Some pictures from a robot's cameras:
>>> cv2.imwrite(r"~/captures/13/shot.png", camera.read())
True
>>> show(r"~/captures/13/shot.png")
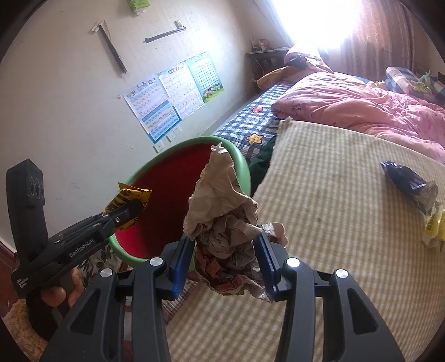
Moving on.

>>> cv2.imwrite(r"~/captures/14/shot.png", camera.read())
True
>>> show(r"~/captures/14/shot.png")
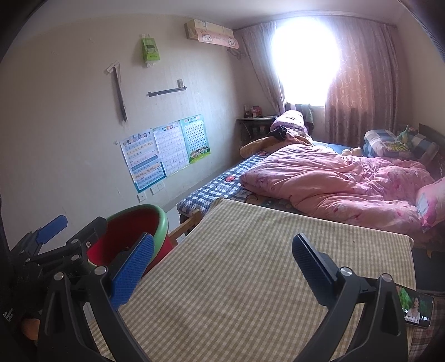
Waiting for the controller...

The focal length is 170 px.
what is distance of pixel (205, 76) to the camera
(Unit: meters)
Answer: About 1.967 meters.
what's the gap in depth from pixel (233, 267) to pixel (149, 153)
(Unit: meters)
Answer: About 1.337 meters.
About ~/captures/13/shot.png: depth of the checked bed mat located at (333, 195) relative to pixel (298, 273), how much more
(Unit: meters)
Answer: About 0.137 meters.
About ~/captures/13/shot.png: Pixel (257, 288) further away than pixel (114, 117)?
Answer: No.
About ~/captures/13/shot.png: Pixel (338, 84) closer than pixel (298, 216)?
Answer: No.
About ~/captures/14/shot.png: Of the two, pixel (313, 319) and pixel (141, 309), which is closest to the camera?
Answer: Pixel (313, 319).
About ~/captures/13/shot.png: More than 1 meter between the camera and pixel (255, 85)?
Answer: Yes.
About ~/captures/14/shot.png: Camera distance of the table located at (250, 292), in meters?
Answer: About 0.239 meters.
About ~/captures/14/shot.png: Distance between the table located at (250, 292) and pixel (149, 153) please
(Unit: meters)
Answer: About 1.688 meters.
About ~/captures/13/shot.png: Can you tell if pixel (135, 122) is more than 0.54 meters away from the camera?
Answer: Yes.
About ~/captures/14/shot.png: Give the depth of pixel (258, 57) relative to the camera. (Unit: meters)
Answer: About 2.142 meters.
